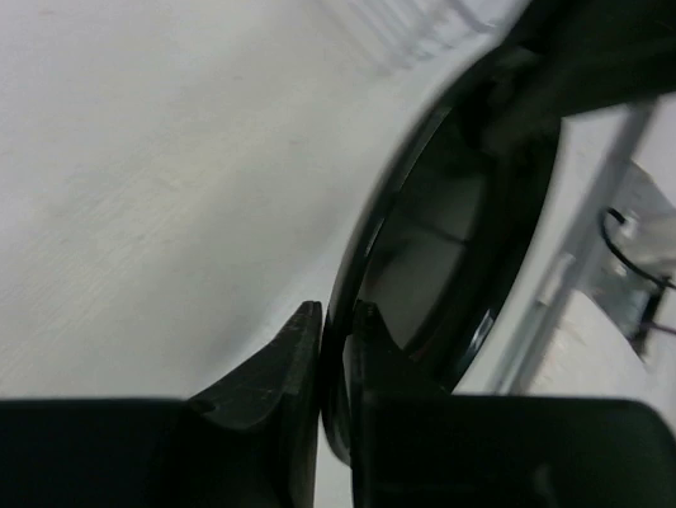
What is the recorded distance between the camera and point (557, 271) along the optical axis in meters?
0.50

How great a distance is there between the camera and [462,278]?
8.71 inches

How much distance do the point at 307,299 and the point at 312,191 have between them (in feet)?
0.28

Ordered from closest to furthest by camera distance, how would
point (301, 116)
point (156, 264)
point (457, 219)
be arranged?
1. point (457, 219)
2. point (156, 264)
3. point (301, 116)

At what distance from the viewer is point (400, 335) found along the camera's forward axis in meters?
0.20

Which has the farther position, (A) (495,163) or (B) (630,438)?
(A) (495,163)

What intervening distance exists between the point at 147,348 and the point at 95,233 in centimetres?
8.1

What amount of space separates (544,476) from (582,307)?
1.719 feet

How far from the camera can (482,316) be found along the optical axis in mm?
225

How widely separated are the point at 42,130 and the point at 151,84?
3.05 inches

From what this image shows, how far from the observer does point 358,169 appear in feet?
1.37

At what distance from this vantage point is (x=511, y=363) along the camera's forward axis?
451 millimetres

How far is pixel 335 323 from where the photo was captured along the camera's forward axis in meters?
0.13

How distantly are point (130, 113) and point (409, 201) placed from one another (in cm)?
24.8

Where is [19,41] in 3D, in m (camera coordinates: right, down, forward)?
(-0.202, -0.135, 0.321)

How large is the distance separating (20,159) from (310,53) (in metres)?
0.23

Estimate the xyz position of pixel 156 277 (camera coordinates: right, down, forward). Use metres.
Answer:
(-0.120, 0.016, 0.331)

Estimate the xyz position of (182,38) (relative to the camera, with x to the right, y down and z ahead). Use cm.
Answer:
(-11.5, -15.8, 36.9)

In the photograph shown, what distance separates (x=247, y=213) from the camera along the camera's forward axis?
1.205ft

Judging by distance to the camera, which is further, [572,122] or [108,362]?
[572,122]

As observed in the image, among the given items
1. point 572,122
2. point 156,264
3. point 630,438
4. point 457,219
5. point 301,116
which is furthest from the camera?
point 572,122

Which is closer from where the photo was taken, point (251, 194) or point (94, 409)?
point (94, 409)

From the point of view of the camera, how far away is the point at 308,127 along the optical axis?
0.40 meters
